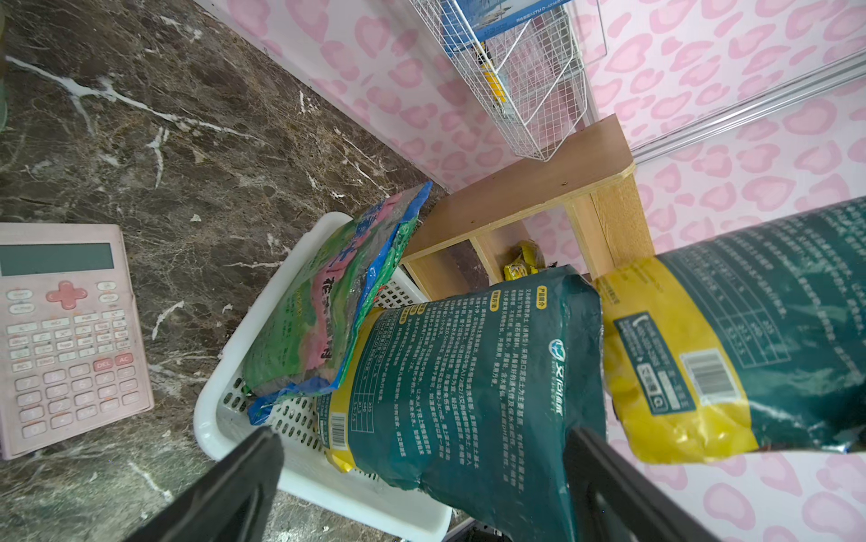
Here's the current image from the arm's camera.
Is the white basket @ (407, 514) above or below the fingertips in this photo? The white basket @ (407, 514) appears below the fingertips in the photo.
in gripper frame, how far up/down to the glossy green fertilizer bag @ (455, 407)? The up/down move of the end effector in its own frame that lines it up with the glossy green fertilizer bag @ (455, 407) is 0.11 meters down.
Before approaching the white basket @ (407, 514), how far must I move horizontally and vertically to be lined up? Translate 0.02 meters to the left and 0.31 meters down.
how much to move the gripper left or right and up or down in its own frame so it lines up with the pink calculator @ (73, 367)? To line the gripper up with the pink calculator @ (73, 367) in its own frame, it should move 0.28 meters to the left and 0.08 meters down.
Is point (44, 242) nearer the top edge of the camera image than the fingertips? Yes.
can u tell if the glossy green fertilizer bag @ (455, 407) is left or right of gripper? Looks like right.
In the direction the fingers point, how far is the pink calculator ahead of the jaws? 0.12 meters along the approach axis.
